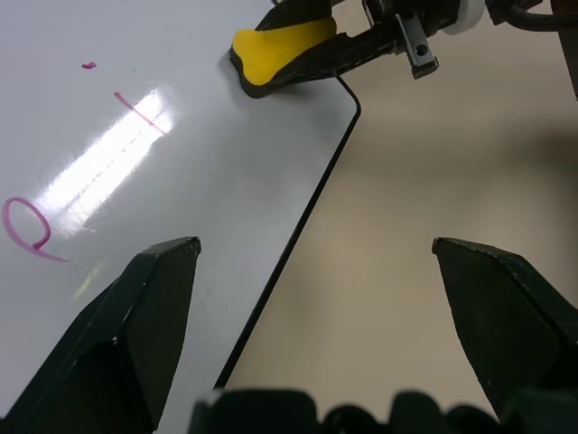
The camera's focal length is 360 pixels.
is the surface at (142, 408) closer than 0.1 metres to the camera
Yep
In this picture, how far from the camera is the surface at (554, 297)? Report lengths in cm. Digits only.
6.6
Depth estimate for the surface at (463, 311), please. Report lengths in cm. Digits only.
8.7
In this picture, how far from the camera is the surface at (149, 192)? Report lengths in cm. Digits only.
16.3
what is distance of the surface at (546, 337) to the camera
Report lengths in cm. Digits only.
6.2
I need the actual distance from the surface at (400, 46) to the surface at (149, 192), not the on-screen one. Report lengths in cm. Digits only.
14.4
